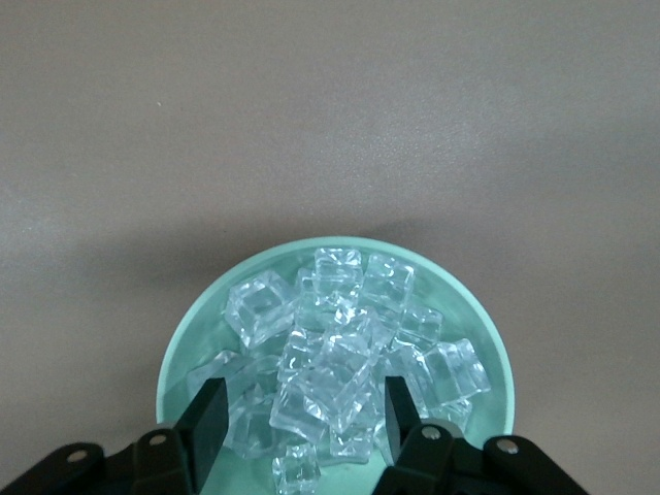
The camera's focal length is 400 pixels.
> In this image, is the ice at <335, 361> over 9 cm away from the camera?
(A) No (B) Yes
(B) Yes
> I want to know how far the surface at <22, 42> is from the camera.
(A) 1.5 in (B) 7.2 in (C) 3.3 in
(B) 7.2 in
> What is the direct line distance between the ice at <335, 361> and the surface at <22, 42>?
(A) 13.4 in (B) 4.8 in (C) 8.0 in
(C) 8.0 in
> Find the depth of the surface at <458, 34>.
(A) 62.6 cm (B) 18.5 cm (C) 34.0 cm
(B) 18.5 cm
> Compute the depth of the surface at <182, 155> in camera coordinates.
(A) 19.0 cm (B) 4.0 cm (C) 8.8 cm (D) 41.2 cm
(A) 19.0 cm
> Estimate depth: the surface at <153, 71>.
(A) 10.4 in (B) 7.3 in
(B) 7.3 in
